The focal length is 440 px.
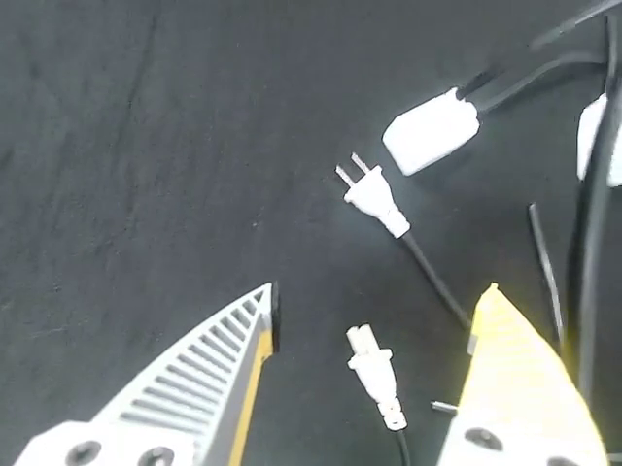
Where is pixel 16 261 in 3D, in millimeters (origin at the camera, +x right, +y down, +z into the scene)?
(-140, 17, 217)

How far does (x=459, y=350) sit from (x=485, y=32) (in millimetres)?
207

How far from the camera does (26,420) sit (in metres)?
0.20

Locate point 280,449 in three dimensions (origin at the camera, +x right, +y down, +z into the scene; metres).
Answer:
(-0.010, 0.109, 0.218)

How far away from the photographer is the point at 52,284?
21.8cm

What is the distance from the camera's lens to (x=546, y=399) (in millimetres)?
76

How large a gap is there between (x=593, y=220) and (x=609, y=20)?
157 mm

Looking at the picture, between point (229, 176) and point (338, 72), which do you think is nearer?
point (229, 176)

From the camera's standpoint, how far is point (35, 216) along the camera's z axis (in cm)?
22.4

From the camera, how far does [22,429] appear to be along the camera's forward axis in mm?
202

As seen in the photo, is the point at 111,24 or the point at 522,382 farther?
the point at 111,24

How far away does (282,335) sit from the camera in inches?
9.04

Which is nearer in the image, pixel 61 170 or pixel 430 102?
pixel 61 170

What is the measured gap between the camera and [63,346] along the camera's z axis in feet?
0.70

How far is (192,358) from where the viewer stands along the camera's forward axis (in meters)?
0.10

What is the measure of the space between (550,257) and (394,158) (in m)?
0.11

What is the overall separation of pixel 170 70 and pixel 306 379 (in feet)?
0.61

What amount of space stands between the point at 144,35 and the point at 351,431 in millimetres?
245

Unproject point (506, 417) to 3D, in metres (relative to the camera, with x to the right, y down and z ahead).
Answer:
(0.034, 0.031, 0.073)

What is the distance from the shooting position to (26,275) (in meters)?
0.22

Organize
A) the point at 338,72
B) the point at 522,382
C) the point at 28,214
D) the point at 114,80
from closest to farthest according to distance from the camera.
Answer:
the point at 522,382
the point at 28,214
the point at 114,80
the point at 338,72

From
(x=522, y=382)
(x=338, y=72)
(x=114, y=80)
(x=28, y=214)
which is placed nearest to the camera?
(x=522, y=382)
